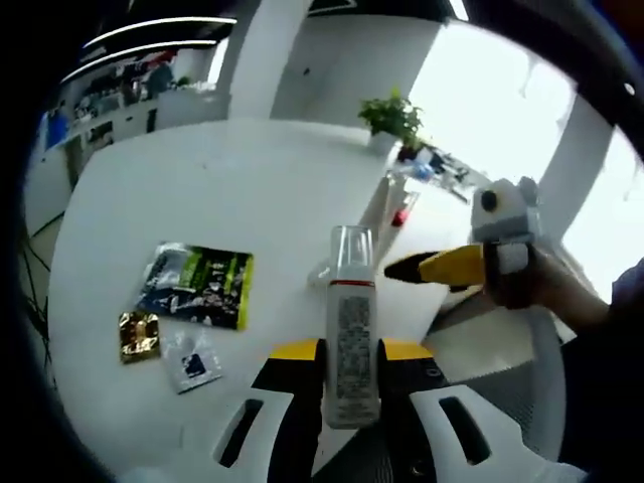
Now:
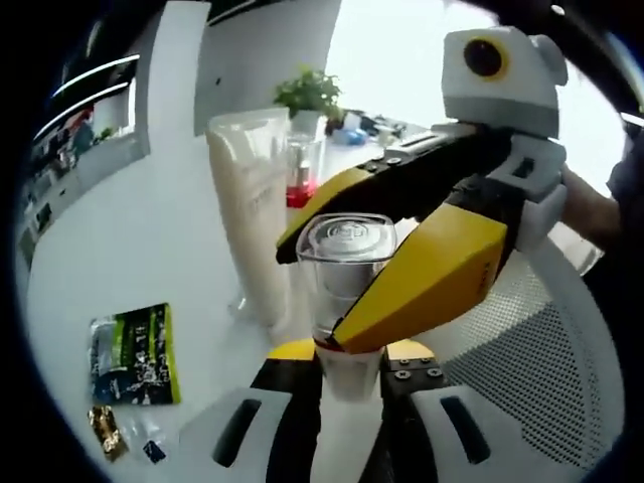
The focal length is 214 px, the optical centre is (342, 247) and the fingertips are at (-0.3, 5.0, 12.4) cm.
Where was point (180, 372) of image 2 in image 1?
[251, 309]
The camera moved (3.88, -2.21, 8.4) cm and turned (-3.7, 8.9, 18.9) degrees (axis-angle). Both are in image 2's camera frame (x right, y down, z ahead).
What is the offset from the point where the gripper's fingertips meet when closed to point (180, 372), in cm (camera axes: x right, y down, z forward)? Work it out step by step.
Same point in image 1: (251, 309)
Lens distortion: too large to triangulate
Estimated depth ≈ 13.0 cm
Right of the camera ≈ -15.2 cm
Down from the camera ≈ 11.7 cm
From the fingertips = (right, down, depth) − fingertips = (-15.2, 11.7, 13.0) − (-0.3, 5.0, 12.4) = (-14.9, 6.7, 0.6) cm
Would closing now pinch that exact spot? no
